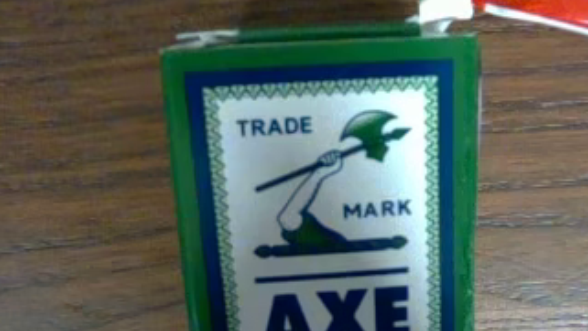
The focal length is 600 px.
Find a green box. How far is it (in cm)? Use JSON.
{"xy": [323, 114], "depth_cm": 6.1}
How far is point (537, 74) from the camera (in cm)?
8.8
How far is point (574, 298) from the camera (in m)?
0.097
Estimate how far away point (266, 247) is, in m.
0.064
